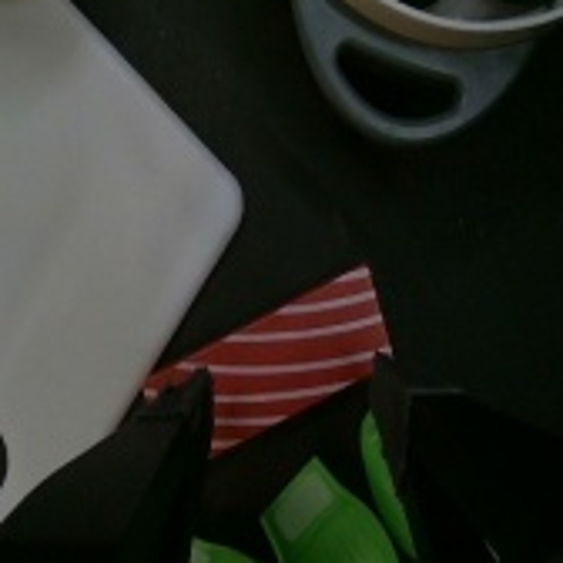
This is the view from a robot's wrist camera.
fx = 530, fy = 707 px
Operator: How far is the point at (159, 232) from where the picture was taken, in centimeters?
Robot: It's roughly 21.0 cm from the lens.
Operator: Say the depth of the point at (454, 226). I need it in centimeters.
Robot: About 22.0 cm.
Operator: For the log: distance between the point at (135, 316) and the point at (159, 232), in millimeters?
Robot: About 27 mm.
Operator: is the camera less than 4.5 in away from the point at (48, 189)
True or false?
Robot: False
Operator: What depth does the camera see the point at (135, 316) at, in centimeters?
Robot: 20.9 cm.
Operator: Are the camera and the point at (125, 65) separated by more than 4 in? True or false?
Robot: True
